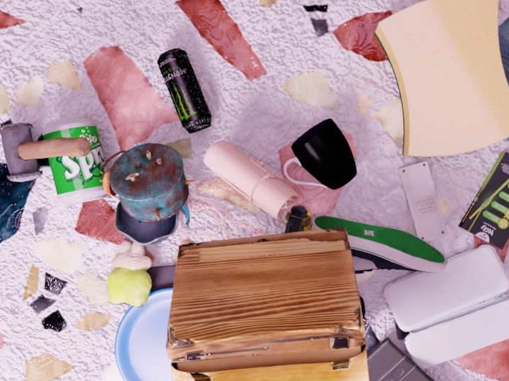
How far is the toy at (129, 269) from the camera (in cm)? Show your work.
Edges: (129, 241), (129, 304)
Actual span across the line of sight ~ 11.0 cm
Span in pixels = 304 - 241 = 63 px
Focal length ~ 650 px
Depth = focal length * actual span / span in pixels = 650 * 11.0 / 63 = 113.5 cm
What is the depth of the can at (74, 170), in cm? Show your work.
Edges: (66, 118), (85, 201)
Actual span across the line of sight ~ 14.4 cm
Span in pixels = sqrt((85 - 66)**2 + (201 - 118)**2) = 85 px
Depth = focal length * actual span / span in pixels = 650 * 14.4 / 85 = 110.1 cm
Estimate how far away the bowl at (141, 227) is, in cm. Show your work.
Edges: (114, 218), (174, 230)
Actual span across the line of sight ~ 10.5 cm
Span in pixels = sqrt((174 - 114)**2 + (230 - 218)**2) = 61 px
Depth = focal length * actual span / span in pixels = 650 * 10.5 / 61 = 111.9 cm
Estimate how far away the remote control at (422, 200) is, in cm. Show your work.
Edges: (413, 163), (432, 240)
Actual span across the line of sight ~ 13.7 cm
Span in pixels = sqrt((432 - 413)**2 + (240 - 163)**2) = 79 px
Depth = focal length * actual span / span in pixels = 650 * 13.7 / 79 = 112.7 cm
